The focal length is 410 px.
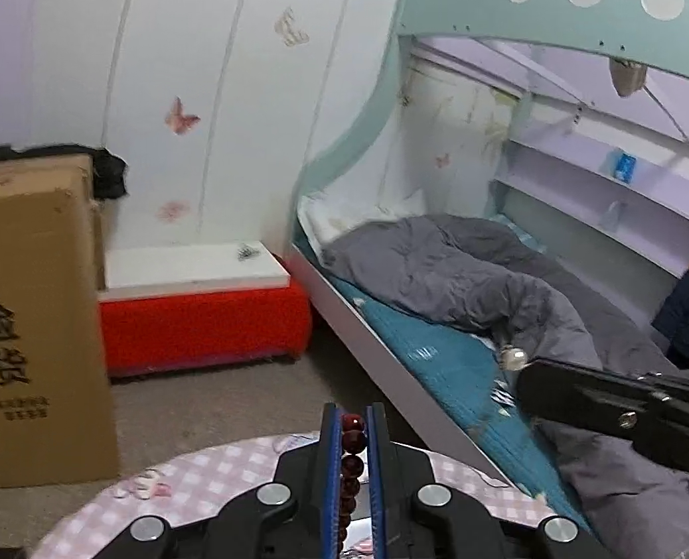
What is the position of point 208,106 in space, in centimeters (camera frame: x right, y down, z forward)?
(-47.8, -61.7, 130.2)

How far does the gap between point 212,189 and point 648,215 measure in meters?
1.789

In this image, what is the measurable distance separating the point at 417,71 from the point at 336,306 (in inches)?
42.35

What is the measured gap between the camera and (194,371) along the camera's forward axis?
142.9 centimetres

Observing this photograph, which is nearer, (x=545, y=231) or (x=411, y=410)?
(x=411, y=410)

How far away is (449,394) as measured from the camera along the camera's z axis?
956mm

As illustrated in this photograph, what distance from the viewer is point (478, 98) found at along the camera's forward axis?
5.937ft

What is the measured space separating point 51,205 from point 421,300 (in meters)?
1.032

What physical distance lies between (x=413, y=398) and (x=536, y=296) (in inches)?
17.58

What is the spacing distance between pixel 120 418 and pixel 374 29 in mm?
1702

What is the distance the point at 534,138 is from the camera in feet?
6.245

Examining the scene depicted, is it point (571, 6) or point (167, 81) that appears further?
point (167, 81)

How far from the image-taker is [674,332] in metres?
1.124

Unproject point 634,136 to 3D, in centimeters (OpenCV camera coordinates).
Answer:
(131.3, -68.9, 145.6)

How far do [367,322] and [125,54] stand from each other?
47.19 inches

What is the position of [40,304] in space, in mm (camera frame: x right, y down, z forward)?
(-623, 37, 670)

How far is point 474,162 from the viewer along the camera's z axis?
1987 millimetres

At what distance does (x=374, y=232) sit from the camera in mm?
1542

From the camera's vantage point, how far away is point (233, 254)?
4.892 ft

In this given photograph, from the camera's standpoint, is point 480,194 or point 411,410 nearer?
point 411,410

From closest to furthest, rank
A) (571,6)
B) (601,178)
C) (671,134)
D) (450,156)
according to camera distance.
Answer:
(571,6) → (671,134) → (601,178) → (450,156)

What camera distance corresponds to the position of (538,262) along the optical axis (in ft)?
4.791

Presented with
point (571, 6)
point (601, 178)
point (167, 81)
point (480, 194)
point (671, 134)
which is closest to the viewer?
point (571, 6)
